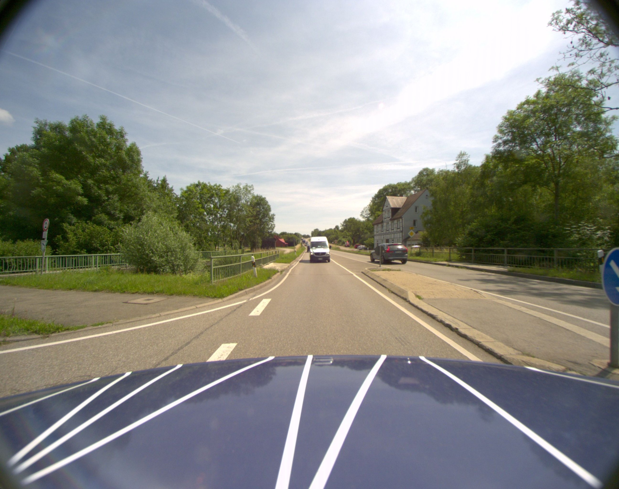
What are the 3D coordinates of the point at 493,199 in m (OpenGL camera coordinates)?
(19.31, 5.05, -22.95)

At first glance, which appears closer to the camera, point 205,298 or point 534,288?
point 205,298

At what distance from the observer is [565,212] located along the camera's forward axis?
20326 mm

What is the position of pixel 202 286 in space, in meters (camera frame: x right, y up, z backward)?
(-3.75, -1.37, -7.57)

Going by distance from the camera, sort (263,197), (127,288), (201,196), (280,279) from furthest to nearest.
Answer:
1. (263,197)
2. (201,196)
3. (280,279)
4. (127,288)

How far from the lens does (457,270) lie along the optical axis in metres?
13.3

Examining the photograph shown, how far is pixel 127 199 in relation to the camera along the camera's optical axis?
23.3 m

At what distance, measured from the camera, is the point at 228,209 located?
34.9 m

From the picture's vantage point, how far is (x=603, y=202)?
2050cm

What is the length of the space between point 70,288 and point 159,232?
16.0 ft

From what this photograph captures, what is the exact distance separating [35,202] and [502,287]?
33.9m

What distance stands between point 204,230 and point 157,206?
6.66 meters

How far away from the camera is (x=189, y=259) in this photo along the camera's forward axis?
12369mm

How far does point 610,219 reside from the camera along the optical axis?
20808mm

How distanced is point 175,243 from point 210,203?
34340mm

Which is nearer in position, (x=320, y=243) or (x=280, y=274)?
(x=280, y=274)

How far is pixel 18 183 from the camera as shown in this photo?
20307 millimetres

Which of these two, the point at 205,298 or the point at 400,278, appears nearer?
the point at 205,298

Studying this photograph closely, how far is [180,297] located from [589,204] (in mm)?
34011

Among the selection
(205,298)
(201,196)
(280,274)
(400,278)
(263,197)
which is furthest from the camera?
(263,197)

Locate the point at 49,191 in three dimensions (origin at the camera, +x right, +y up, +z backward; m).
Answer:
(-20.73, 4.36, -17.25)

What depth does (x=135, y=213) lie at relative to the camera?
21754mm

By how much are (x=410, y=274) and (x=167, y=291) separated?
1081 cm
